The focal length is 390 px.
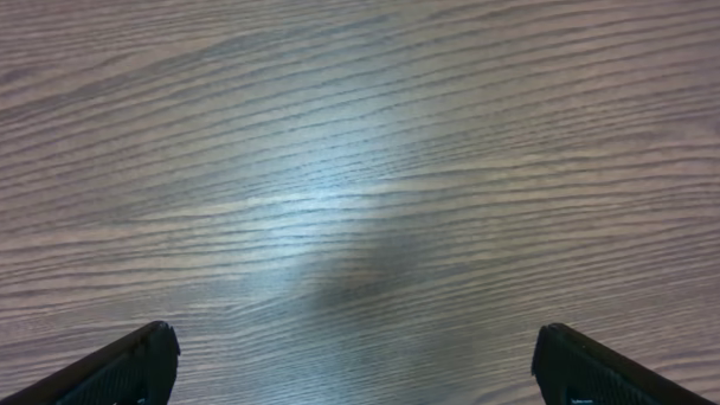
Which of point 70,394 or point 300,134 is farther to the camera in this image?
point 300,134

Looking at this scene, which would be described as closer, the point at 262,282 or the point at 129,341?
the point at 129,341

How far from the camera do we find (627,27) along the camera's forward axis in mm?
292

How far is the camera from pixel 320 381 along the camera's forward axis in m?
0.27

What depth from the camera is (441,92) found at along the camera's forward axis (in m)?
0.28

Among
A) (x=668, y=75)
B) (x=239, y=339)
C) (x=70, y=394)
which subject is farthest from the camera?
(x=668, y=75)

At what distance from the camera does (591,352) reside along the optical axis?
0.07m

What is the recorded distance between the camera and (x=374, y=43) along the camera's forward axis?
0.28m

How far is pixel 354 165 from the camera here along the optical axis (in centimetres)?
27.9

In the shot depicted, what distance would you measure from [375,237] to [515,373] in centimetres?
14.1

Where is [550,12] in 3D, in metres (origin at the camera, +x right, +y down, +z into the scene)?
(0.144, -0.144, 0.290)

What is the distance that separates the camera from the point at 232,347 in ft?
0.88

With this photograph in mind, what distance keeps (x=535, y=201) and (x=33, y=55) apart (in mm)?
382

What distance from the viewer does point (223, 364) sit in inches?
10.58

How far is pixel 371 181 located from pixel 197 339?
167 millimetres

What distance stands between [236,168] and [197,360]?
0.454 ft

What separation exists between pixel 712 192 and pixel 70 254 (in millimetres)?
473

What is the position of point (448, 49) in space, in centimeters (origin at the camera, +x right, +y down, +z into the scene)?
(6.6, -11.4, 28.6)

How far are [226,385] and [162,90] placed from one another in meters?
0.22

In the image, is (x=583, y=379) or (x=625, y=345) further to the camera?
(x=625, y=345)

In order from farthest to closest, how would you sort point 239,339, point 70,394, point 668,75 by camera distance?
point 668,75
point 239,339
point 70,394

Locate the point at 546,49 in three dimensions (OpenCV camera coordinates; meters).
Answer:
(0.140, -0.116, 0.289)

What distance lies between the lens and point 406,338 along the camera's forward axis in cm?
27.5
